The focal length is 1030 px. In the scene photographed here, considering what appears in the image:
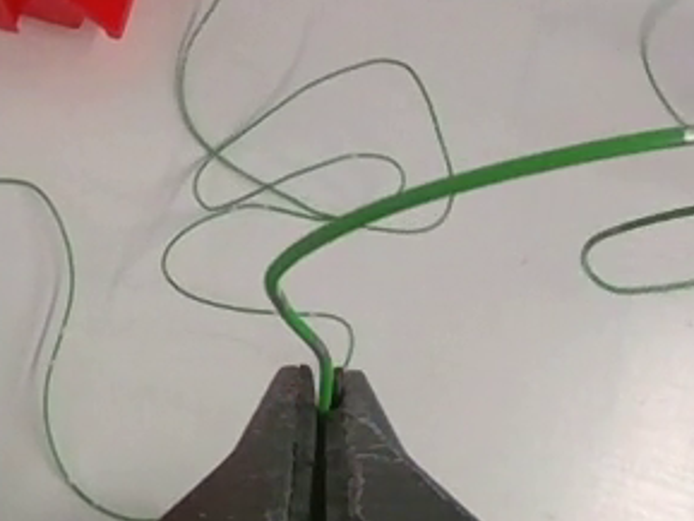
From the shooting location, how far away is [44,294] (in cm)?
43.8

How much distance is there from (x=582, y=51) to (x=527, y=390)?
16.5 cm

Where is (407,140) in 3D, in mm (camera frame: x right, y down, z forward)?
(27, -55, 471)

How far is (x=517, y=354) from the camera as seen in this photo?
451 millimetres

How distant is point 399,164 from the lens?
46.8cm

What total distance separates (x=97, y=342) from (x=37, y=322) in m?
0.027

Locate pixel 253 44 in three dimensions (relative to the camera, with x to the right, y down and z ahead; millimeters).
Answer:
(-43, -100, 476)

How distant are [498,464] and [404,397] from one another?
0.049 m

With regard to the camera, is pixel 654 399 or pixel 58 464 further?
pixel 654 399

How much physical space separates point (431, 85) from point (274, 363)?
5.85 inches

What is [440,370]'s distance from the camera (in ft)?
1.464

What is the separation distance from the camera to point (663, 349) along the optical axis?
18.07 inches

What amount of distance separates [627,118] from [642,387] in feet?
0.414

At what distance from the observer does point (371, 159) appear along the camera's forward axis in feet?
1.533

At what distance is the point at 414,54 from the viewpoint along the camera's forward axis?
48.3 cm

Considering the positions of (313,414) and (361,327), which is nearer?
(313,414)

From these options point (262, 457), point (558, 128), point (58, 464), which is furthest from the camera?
point (558, 128)

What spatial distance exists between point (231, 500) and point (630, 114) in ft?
1.404

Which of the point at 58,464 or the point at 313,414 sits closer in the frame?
the point at 313,414

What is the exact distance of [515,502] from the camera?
0.435 meters

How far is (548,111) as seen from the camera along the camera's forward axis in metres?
0.482

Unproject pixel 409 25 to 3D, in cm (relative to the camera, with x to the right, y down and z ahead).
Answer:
(2.9, -11.1, 48.6)

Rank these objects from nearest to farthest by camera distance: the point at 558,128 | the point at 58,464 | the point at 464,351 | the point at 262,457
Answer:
the point at 262,457 → the point at 58,464 → the point at 464,351 → the point at 558,128
